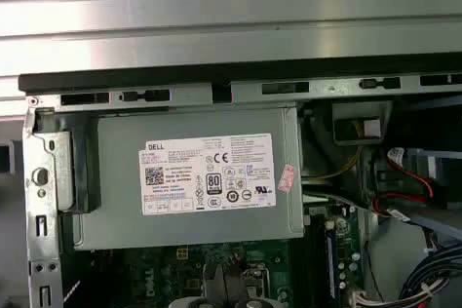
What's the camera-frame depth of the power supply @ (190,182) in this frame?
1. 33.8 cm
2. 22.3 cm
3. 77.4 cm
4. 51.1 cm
2.
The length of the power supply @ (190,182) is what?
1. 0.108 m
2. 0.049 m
1.
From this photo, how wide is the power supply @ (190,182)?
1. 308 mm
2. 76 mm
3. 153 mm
2.
